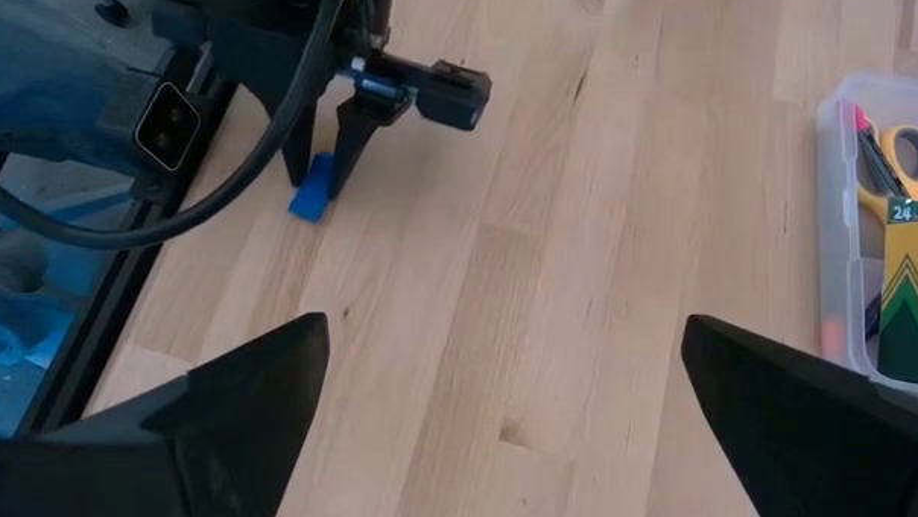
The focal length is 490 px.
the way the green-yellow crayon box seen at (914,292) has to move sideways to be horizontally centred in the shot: left.
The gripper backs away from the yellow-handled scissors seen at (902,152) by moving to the left.
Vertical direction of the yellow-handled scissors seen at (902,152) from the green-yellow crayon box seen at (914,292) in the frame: up
